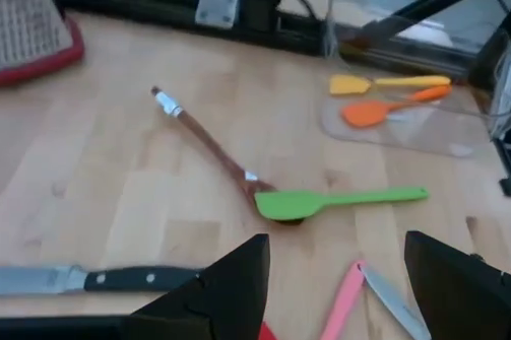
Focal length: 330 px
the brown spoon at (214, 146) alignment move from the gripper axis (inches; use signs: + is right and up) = (-4.1, -0.9)
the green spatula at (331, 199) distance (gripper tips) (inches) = 9.2
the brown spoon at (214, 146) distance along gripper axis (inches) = 9.5
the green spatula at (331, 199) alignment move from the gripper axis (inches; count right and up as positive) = (0.7, -2.9)
